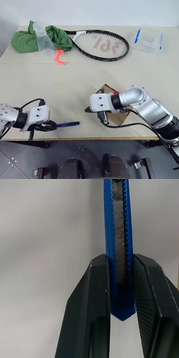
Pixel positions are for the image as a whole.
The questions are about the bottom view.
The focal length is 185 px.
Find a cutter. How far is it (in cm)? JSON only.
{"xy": [117, 222], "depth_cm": 9.6}
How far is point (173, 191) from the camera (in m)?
0.125
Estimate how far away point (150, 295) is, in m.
0.065
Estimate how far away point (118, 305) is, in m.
0.089
